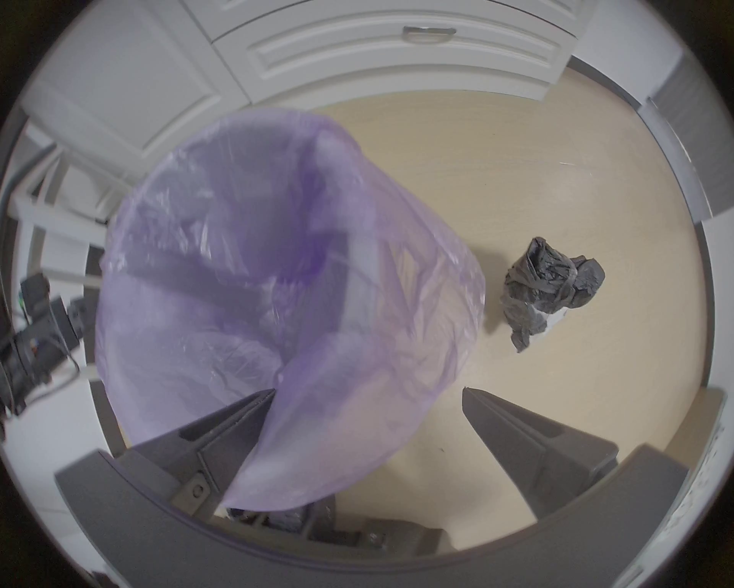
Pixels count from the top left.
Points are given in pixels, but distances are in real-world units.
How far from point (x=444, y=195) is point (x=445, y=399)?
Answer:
33.7 centimeters.
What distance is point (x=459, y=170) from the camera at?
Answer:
31.3 centimeters.
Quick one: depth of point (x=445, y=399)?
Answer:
27.3 centimeters.
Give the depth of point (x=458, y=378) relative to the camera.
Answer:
27.3 centimeters.
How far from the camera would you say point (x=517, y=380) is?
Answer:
26.2 centimeters.
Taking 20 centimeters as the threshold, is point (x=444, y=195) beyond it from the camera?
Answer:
Yes.
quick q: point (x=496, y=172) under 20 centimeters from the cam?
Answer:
No.
